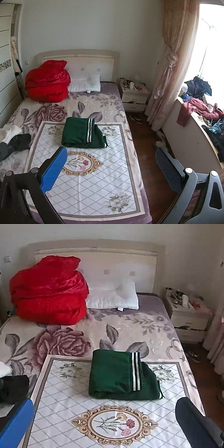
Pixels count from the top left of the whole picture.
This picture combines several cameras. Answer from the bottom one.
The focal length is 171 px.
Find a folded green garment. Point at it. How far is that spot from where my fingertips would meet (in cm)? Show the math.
Where the fingertips would meet: pixel (106, 392), depth ~ 13.1 cm
Folded green garment: pixel (122, 376), depth ~ 86.9 cm
Forward = object depth - fingertip depth = 86.9 - 13.1 = 73.8 cm
Right of the fingertips ~ 8.2 cm
Down from the fingertips ~ 11.2 cm
Distance = sqrt(forward**2 + right**2 + down**2) = sqrt(73.8**2 + 8.2**2 + 11.2**2) = 75.1 cm
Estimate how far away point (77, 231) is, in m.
1.472
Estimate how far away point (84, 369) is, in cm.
96.0
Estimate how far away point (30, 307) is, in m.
1.162
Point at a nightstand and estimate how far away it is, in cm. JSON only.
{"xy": [188, 313], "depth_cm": 159.8}
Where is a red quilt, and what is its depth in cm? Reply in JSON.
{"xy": [49, 295], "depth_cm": 117.8}
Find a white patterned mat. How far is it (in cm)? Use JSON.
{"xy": [110, 438], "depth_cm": 68.0}
